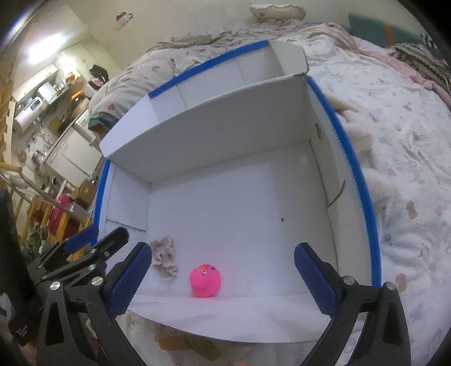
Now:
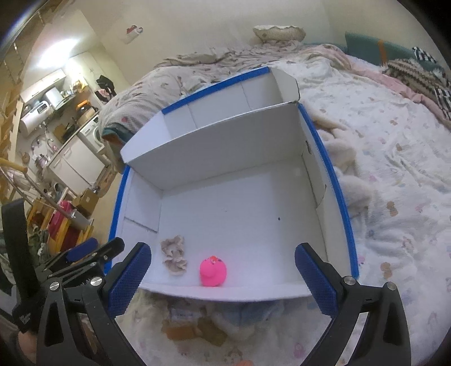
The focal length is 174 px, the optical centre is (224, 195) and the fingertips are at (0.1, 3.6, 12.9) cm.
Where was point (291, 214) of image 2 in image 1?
[297, 213]
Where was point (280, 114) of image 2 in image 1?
[283, 89]
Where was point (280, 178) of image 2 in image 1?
[283, 167]
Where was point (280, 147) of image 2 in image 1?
[284, 130]
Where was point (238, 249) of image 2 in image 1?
[233, 254]
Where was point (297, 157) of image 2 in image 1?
[304, 143]
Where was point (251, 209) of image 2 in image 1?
[248, 206]
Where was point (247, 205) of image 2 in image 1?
[245, 201]
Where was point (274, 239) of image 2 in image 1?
[276, 243]
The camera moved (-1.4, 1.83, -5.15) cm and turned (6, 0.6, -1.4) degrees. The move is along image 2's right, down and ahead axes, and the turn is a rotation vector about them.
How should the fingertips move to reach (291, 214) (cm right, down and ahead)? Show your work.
In image 1: (297, 213)
Lens distortion: small
Corrected for the turn = (297, 213) rotated by (-6, -0.6, 1.4) degrees = (295, 233)
Disparity in y = 233 - 214 = 19 px
Pixels from centre = 233 - 195 = 38 px
Depth = (focal length × move down - pixels from centre × move ahead) / disparity = (174 × 1.83 - 38 × (-5.15)) / 19 = (318.42 - (-195.7)) / 19 = 514.12 / 19 = 27.1 cm
Right of the camera ≈ 11.1 cm
Down from the camera ≈ 3.2 cm
Offset = (right, down, depth) - fingertips = (11.1, 3.2, 27.1) - (0.1, 3.6, 12.9) = (11.0, -0.4, 14.2) cm
Would the fingertips close on that exact spot? no
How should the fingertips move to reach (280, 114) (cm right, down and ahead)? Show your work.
In image 1: (283, 89)
Lens distortion: too large to triangulate
Estimated depth ≈ 22.4 cm
Right of the camera ≈ 8.1 cm
Down from the camera ≈ -11.8 cm
Offset = (right, down, depth) - fingertips = (8.1, -11.8, 22.4) - (0.1, 3.6, 12.9) = (8.0, -15.4, 9.5) cm
Would the fingertips close on that exact spot? no
